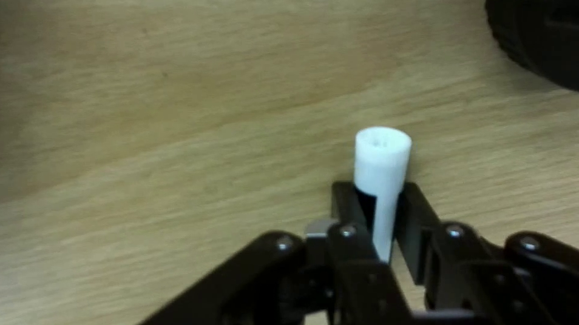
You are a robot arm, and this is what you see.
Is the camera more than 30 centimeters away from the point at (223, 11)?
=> no
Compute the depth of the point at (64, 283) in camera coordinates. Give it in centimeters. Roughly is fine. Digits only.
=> 18
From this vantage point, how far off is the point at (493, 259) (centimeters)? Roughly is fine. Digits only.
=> 11
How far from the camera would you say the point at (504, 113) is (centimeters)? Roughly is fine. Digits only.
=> 16
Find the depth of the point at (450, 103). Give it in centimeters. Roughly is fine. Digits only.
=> 16
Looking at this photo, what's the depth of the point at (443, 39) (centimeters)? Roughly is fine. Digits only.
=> 15
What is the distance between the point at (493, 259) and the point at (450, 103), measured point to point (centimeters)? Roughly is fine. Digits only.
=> 7
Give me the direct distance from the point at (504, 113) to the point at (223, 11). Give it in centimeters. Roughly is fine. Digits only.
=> 11
